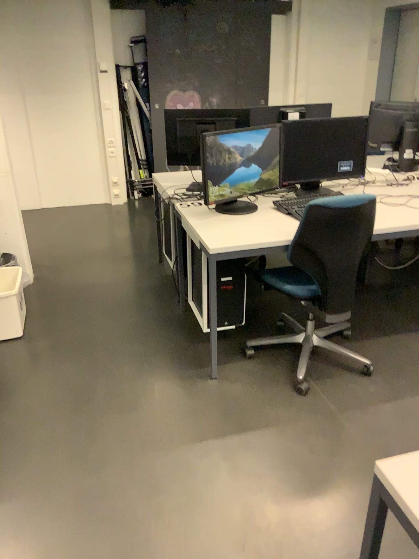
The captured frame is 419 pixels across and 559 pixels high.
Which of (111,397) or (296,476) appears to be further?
(111,397)

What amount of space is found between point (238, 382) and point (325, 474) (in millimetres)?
663

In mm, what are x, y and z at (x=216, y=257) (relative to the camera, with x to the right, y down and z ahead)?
(34, -72, 2121)

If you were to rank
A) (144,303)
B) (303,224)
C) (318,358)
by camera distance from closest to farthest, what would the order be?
(303,224), (318,358), (144,303)

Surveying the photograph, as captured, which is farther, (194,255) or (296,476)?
(194,255)

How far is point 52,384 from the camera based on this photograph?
7.79 feet

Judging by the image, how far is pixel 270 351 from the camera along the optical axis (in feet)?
8.66

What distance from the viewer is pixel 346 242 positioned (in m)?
2.10

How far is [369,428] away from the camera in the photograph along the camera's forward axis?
2.06 meters

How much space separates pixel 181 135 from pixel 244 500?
2208 millimetres

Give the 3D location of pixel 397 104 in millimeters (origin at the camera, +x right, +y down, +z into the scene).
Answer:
(1395, -1246, 3434)

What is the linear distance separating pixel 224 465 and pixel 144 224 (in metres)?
3.12

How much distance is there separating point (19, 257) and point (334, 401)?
2311mm

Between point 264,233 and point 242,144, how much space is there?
23.3 inches

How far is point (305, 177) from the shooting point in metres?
2.79

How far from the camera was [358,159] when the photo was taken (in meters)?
2.83

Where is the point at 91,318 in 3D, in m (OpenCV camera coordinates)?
(-0.75, 0.29, 2.98)

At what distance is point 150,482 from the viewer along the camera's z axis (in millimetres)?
1810

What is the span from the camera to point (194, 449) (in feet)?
6.45

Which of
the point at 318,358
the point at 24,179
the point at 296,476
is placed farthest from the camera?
the point at 24,179

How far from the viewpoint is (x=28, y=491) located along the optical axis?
178cm

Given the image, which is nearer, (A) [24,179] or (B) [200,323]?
(B) [200,323]

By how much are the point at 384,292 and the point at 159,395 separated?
1851mm
